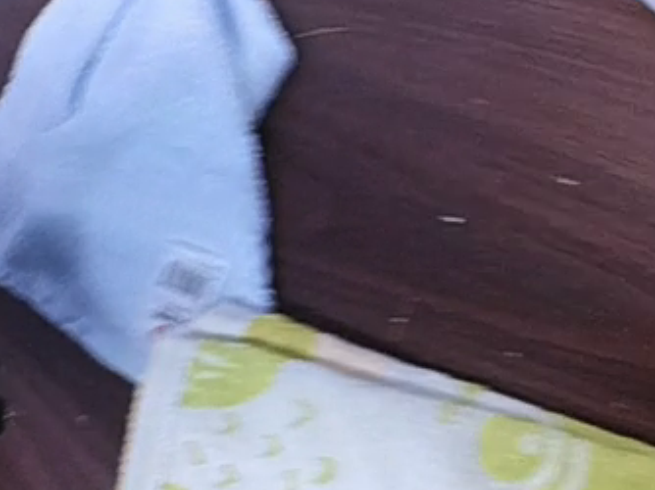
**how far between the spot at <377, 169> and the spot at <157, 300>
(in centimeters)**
11.1

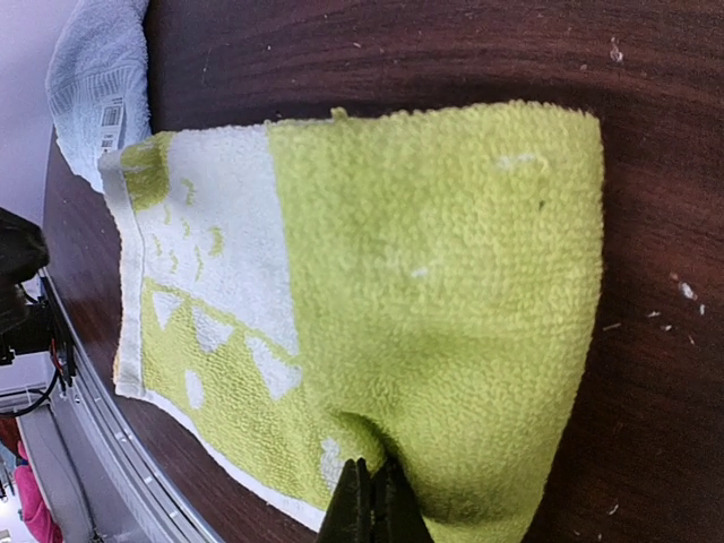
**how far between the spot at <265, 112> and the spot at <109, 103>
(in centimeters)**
15.0

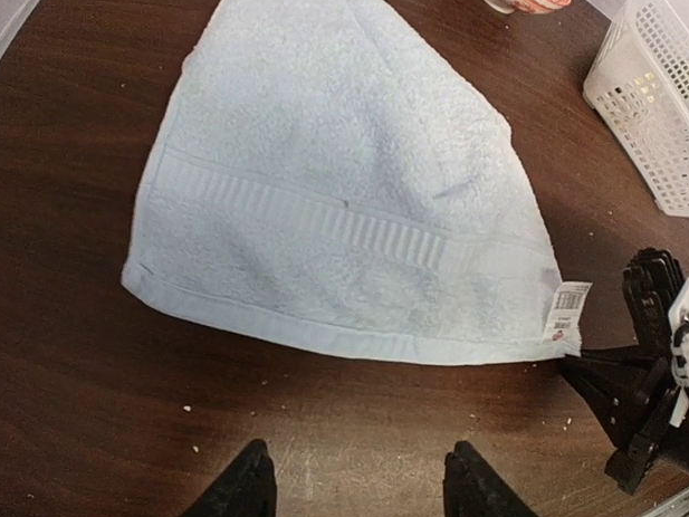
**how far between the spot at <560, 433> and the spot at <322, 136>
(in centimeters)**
27.3

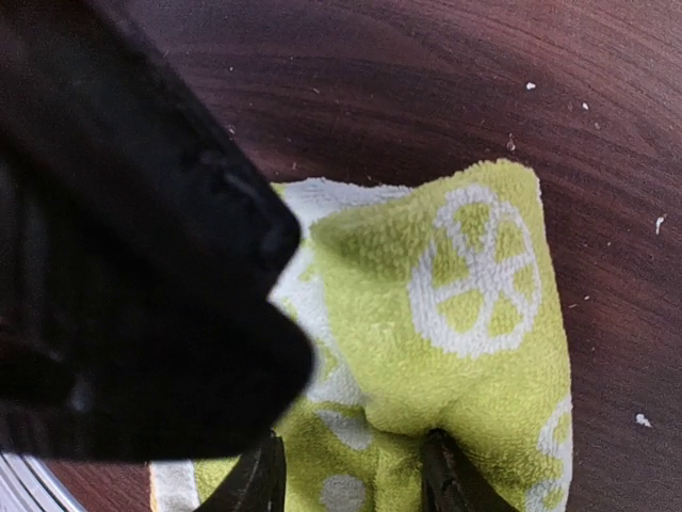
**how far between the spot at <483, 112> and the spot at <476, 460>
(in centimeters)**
10.5

